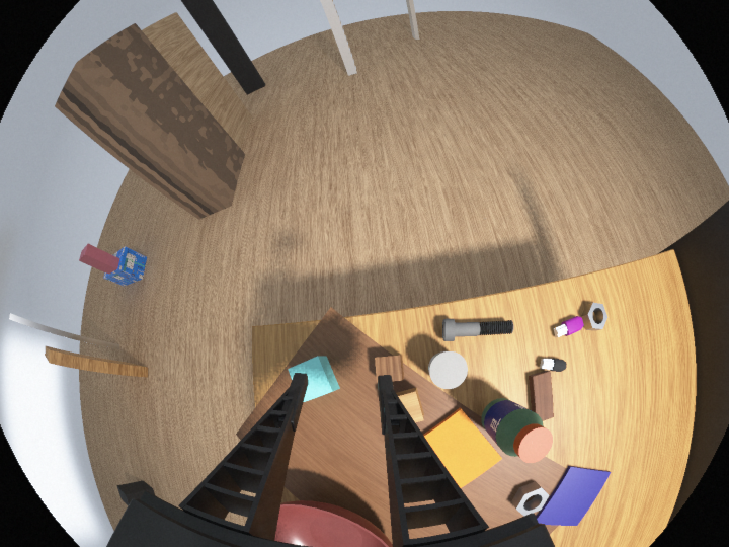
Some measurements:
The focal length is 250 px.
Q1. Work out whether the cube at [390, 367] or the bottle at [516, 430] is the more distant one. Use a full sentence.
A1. In this photo, of the cube at [390, 367] and the bottle at [516, 430], the more distant one is the cube.

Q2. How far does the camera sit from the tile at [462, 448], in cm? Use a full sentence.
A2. In camera coordinates, the tile at [462, 448] has a depth of 20.6 centimeters.

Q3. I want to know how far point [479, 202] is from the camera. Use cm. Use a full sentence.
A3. Relative to the camera, point [479, 202] sits at a depth of 96.1 centimeters.

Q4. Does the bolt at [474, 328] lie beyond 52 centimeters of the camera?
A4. No

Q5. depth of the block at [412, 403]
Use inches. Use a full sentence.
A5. The camera sees the block at [412, 403] at a depth of 8.6 inches.

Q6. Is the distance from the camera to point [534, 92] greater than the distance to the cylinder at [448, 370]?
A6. Yes

